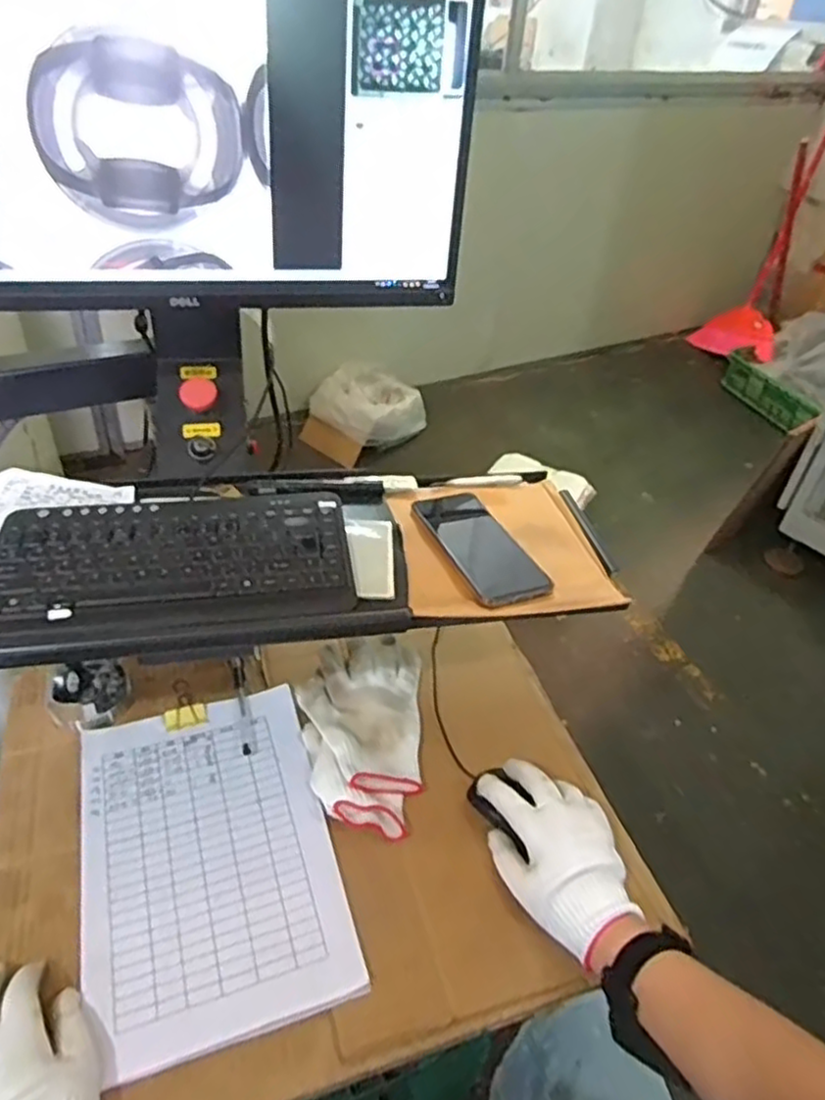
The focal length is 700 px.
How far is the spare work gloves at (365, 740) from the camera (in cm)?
71.5
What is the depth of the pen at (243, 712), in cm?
74.1
